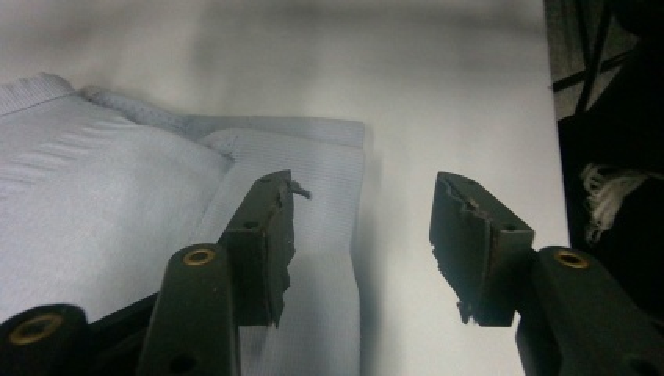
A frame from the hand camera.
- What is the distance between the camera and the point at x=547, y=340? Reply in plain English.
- In this image, the depth of the point at x=547, y=340 is roughly 63 mm.
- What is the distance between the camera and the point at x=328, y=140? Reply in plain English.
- In this image, the depth of the point at x=328, y=140 is roughly 162 mm.
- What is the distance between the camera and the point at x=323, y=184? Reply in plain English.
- In this image, the depth of the point at x=323, y=184 is roughly 155 mm.
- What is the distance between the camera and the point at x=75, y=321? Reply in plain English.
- In this image, the depth of the point at x=75, y=321 is roughly 55 mm.
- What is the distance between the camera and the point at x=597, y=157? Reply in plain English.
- In this image, the depth of the point at x=597, y=157 is roughly 218 mm.
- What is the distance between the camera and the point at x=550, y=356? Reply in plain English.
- In this image, the depth of the point at x=550, y=356 is roughly 61 mm.
